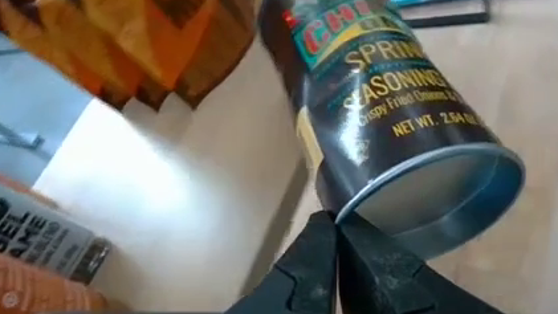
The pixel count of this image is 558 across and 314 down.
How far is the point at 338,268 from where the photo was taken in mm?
90

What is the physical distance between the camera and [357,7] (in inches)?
4.88

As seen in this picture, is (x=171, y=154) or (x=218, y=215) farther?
(x=171, y=154)

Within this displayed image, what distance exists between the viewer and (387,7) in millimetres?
128

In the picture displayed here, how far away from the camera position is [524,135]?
0.916 feet

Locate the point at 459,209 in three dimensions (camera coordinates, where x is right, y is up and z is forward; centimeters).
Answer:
(5.3, -1.6, 12.3)

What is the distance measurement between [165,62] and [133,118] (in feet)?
0.219

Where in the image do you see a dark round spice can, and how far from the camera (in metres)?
(382, 113), 0.099 metres

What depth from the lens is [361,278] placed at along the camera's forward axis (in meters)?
0.081

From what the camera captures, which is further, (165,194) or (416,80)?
(165,194)

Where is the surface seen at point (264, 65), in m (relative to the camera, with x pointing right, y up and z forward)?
(-0.007, 0.046, 0.218)

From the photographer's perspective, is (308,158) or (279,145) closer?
(308,158)

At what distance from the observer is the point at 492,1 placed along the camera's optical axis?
35.4cm

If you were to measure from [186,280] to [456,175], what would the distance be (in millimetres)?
109

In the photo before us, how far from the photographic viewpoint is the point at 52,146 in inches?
101.42

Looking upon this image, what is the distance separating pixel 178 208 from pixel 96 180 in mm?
78

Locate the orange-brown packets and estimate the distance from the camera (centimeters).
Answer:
(125,7), 19.0 centimeters

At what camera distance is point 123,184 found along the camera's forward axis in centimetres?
23.0

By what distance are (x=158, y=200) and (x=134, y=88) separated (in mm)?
69
